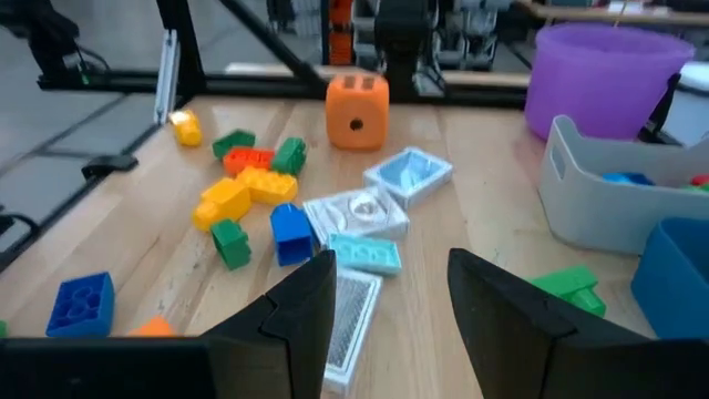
### Shift needed to aim at the smaller blue brick at [82, 314], excluding any forward motion? Round it. Say it as you would aloud.
left twenty-one centimetres, down eleven centimetres

### side-to-side offset of the green brick at [229, 237] from fingertips
Round it. Say it as you would aloud.
left twelve centimetres

### Along the gripper's axis, how far is the green brick at [229, 237] ahead of the jaws? Round it. Say it as you would aloud.
eighteen centimetres

### By how much should the gripper move forward to bring its tips level with the smaller blue brick at [82, 314]? Round it. Say it as you would aloud.
twelve centimetres

